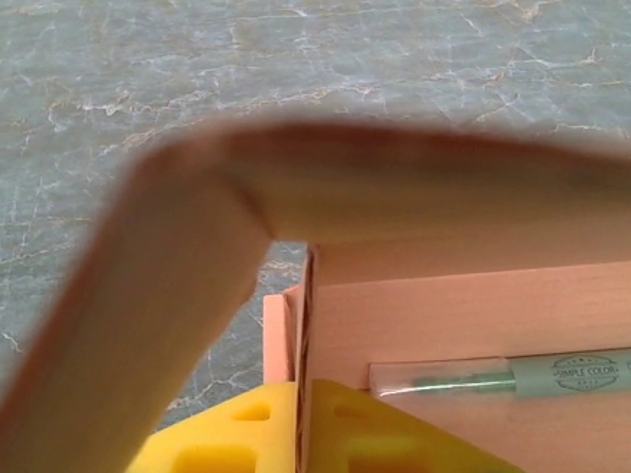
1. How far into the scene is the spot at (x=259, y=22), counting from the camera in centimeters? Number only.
33.7
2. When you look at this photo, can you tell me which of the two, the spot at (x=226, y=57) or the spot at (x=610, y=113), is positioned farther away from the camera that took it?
spot at (x=226, y=57)
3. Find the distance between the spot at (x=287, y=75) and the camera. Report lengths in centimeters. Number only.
29.4
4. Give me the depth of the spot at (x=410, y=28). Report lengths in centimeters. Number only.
32.7
